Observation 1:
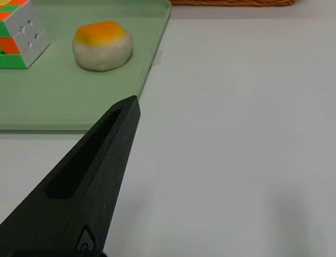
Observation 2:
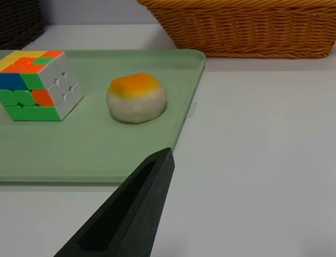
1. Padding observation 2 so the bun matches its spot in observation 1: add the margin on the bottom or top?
bottom
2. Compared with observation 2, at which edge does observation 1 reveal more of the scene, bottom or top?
bottom
